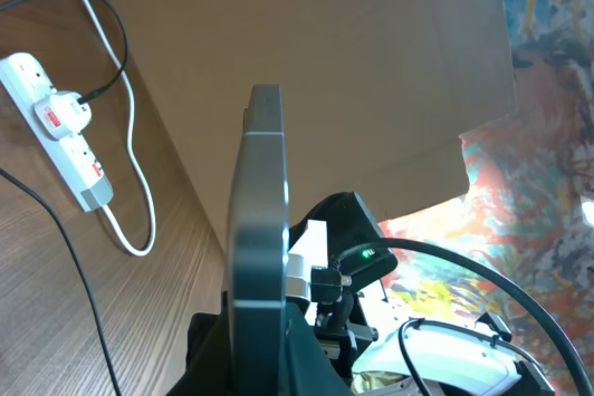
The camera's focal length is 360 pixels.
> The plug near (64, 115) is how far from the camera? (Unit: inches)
16 in
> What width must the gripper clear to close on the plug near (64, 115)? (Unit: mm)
46 mm
